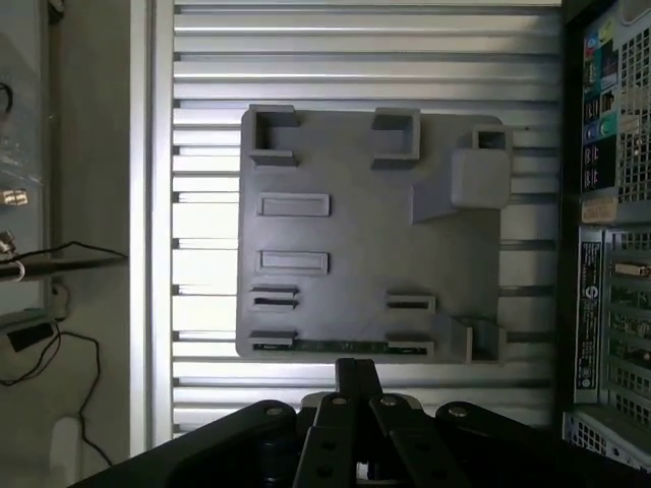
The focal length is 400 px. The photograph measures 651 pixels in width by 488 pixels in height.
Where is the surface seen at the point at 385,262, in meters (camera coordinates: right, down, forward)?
(0.050, 0.012, 0.332)

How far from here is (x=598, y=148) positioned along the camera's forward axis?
29.8 cm

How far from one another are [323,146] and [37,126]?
110.0cm

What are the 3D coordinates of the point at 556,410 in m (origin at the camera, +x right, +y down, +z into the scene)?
(0.194, 0.135, 0.332)

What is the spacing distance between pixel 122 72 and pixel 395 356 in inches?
48.91

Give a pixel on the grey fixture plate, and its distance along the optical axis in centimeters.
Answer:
[366,234], 33.1 centimeters

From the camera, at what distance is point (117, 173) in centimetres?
117.7

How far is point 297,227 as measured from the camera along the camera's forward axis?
0.331 metres

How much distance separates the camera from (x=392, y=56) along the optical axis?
33.9cm

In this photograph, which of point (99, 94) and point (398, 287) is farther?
point (99, 94)

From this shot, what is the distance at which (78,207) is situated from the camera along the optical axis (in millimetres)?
1185

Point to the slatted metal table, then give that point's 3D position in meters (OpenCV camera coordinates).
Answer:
(356, 61), at (0.027, -0.160, 0.339)

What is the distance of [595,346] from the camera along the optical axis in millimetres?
318

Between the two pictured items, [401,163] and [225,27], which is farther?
[225,27]

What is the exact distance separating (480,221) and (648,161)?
11.6 cm

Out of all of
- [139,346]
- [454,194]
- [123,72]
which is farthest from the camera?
[123,72]

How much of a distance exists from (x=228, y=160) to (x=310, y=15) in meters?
0.143

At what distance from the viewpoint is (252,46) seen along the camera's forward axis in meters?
0.341

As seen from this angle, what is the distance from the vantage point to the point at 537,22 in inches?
13.22
